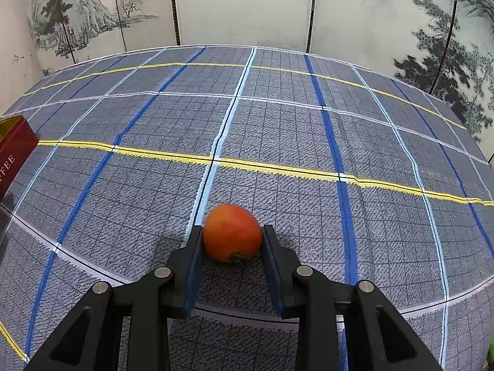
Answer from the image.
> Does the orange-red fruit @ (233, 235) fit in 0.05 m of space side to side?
Yes.
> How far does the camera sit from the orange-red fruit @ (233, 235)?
It's about 9.8 cm away.
